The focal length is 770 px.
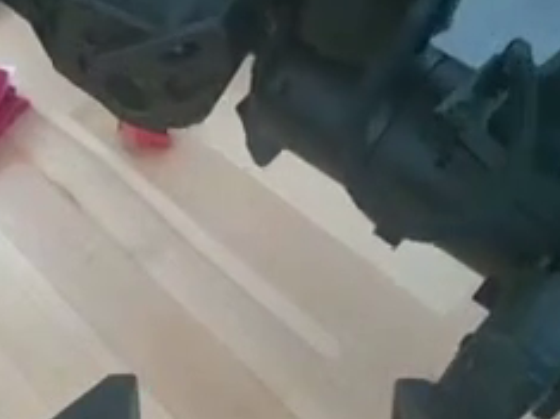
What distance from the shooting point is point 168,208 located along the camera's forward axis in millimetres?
503

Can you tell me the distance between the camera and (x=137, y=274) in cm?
47.2

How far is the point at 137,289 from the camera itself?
1.530ft

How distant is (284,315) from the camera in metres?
0.450

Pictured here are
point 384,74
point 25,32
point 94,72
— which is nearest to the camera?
point 384,74

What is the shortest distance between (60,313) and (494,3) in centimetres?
173.2

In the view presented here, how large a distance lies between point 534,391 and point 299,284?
0.830ft

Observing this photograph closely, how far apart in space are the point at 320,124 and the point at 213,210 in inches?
8.51

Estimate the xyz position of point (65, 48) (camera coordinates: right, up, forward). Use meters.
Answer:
(-0.091, 0.067, 0.327)

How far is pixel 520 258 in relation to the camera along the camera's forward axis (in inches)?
10.61

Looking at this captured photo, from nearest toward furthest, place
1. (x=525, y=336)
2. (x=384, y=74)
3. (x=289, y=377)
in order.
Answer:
(x=525, y=336) → (x=384, y=74) → (x=289, y=377)

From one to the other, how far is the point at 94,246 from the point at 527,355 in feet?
1.083

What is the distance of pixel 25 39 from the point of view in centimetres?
64.8

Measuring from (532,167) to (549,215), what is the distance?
1.6 centimetres

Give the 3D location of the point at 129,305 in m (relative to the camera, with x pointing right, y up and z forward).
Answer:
(-0.091, -0.058, 0.460)

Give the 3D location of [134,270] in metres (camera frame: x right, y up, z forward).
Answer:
(-0.091, -0.038, 0.474)

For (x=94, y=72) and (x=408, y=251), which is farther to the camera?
(x=408, y=251)

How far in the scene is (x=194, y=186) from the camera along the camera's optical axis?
1.680 ft

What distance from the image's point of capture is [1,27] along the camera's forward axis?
0.667 metres

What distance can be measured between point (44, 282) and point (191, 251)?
0.311ft

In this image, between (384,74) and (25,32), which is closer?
(384,74)

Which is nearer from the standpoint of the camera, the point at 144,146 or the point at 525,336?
the point at 525,336

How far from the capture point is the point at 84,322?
452 mm
